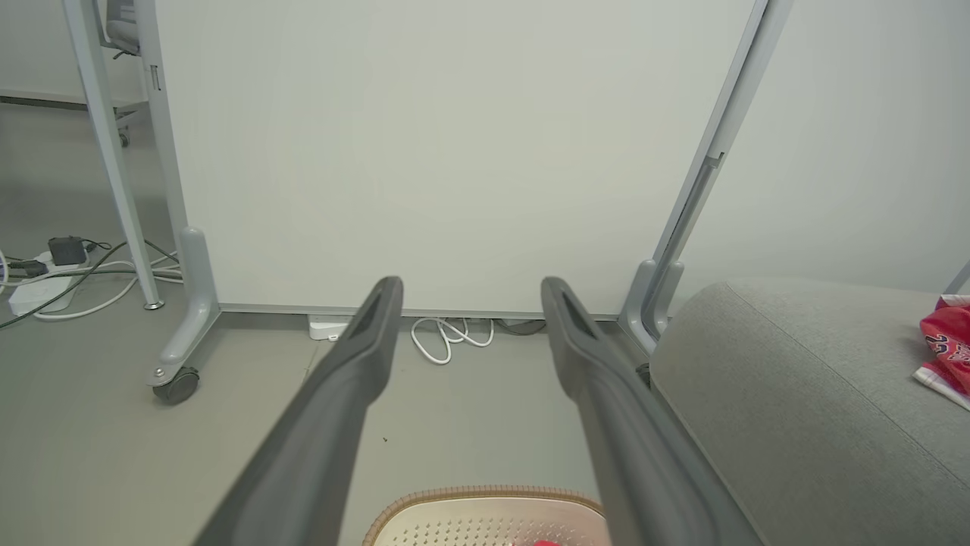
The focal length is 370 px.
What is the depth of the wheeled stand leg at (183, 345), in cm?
64.4
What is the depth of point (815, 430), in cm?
40.1
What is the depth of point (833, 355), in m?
0.430
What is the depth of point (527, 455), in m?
0.636
